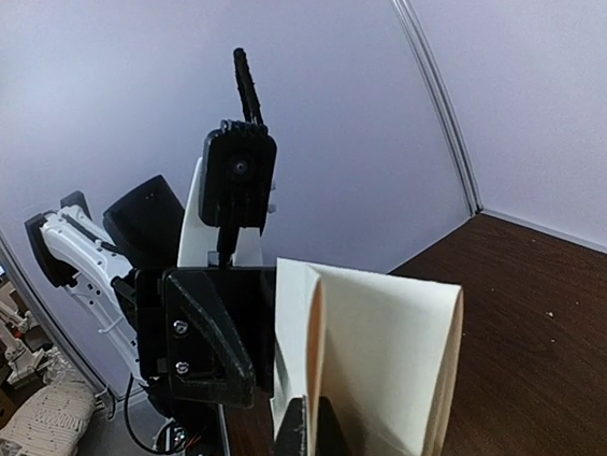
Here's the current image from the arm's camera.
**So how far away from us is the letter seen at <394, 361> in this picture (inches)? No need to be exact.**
3 inches

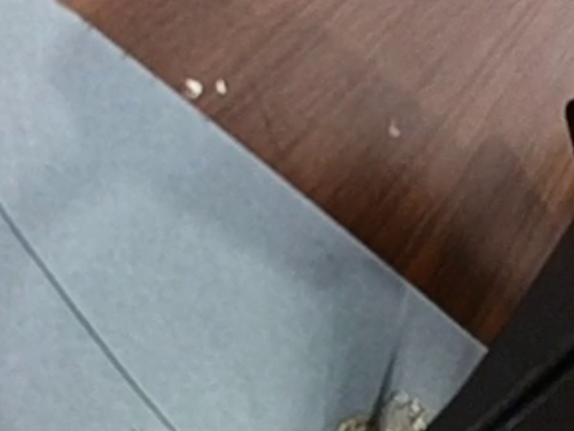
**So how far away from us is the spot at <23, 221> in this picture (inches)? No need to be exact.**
3 inches

